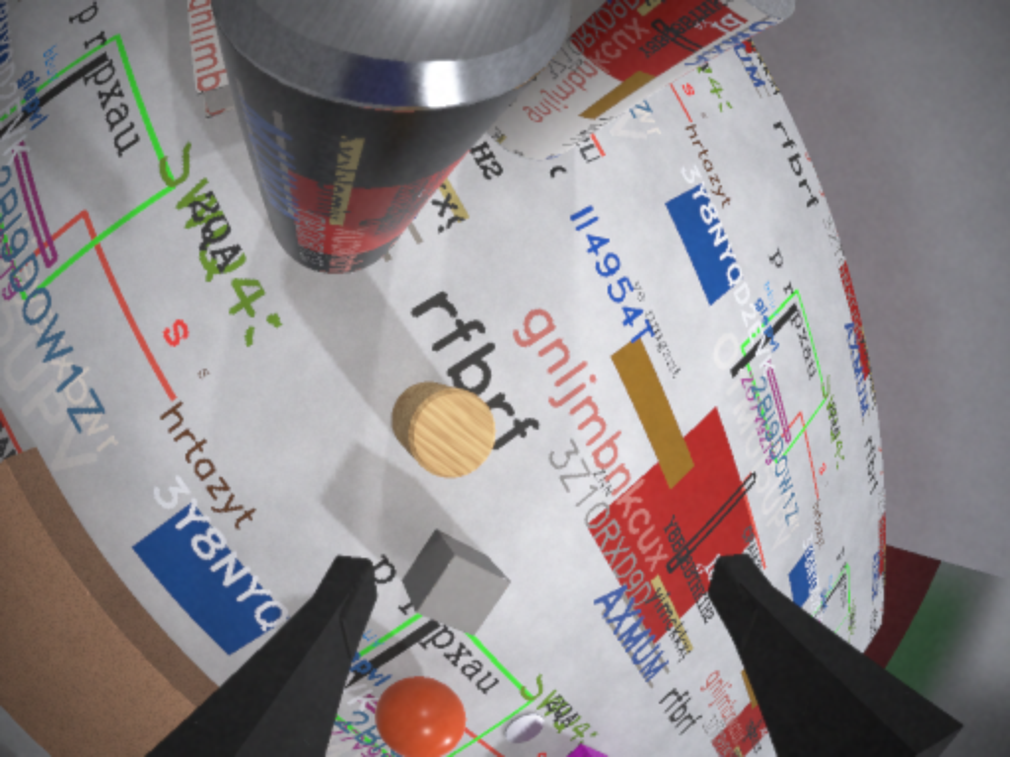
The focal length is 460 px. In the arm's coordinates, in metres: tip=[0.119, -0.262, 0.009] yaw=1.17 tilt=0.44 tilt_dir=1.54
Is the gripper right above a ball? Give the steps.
Ball: pixel (421, 718)
Spot straight below the gripper: (443, 485)
Offset right in the picture: about -0.024 m
Offset up in the picture: about -0.093 m
Picture right, in the arm's axes = (cos(yaw), sin(yaw)) = (cos(1.17), sin(1.17)) = (0.390, 0.921)
Picture up, in the arm's axes = (-sin(yaw), cos(yaw)) = (-0.921, 0.390)
Move = offset right * picture right + offset up * picture up = -0.024 * (0.390, 0.921) + (-0.093) * (-0.921, 0.390) = (0.076, -0.058) m
New position = tip + move = (0.119, -0.262) + (0.076, -0.058) = (0.195, -0.320) m
Length of the move = sqrt(0.076^2 + (-0.058)^2) = 0.096 m
Lined up (within 0.02 m)? 0.096 >= 0.02, so no
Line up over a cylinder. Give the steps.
Cylinder: pixel (444, 428)
Spot straight below the gripper: (443, 485)
Offset right in the picture: about -0.010 m
Offset up in the picture: about 0.031 m
Picture right, in the arm's axes = (cos(yaw), sin(yaw)) = (cos(1.17), sin(1.17)) = (0.390, 0.921)
Picture up, in the arm's axes = (-sin(yaw), cos(yaw)) = (-0.921, 0.390)
Move = offset right * picture right + offset up * picture up = -0.010 * (0.390, 0.921) + 0.031 * (-0.921, 0.390) = (-0.032, 0.003) m
New position = tip + move = (0.119, -0.262) + (-0.032, 0.003) = (0.087, -0.259) m
Length of the move = sqrt((-0.032)^2 + 0.003^2) = 0.032 m
Lined up to begin with (within 0.02 m)? 0.032 >= 0.02, so no
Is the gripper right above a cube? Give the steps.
Cube: pixel (454, 584)
Spot straight below the gripper: (443, 485)
Offset right in the picture: about -0.004 m
Offset up in the picture: about -0.031 m
Picture right, in the arm's axes = (cos(yaw), sin(yaw)) = (cos(1.17), sin(1.17)) = (0.390, 0.921)
Picture up, in the arm's axes = (-sin(yaw), cos(yaw)) = (-0.921, 0.390)
Move = offset right * picture right + offset up * picture up = -0.004 * (0.390, 0.921) + (-0.031) * (-0.921, 0.390) = (0.027, -0.016) m
New position = tip + move = (0.119, -0.262) + (0.027, -0.016) = (0.146, -0.278) m
Length of the move = sqrt(0.027^2 + (-0.016)^2) = 0.031 m
Lined up (within 0.02 m)? 0.031 >= 0.02, so no
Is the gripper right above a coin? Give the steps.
Coin: pixel (523, 728)
Spot straight below the gripper: (443, 485)
Offset right in the picture: about 0.040 m
Offset up in the picture: about -0.155 m
Picture right, in the arm's axes = (cos(yaw), sin(yaw)) = (cos(1.17), sin(1.17)) = (0.390, 0.921)
Picture up, in the arm's axes = (-sin(yaw), cos(yaw)) = (-0.921, 0.390)
Move = offset right * picture right + offset up * picture up = 0.040 * (0.390, 0.921) + (-0.155) * (-0.921, 0.390) = (0.158, -0.024) m
New position = tip + move = (0.119, -0.262) + (0.158, -0.024) = (0.277, -0.286) m
Length of the move = sqrt(0.158^2 + (-0.024)^2) = 0.160 m
Lined up (within 0.02 m)? 0.160 >= 0.02, so no
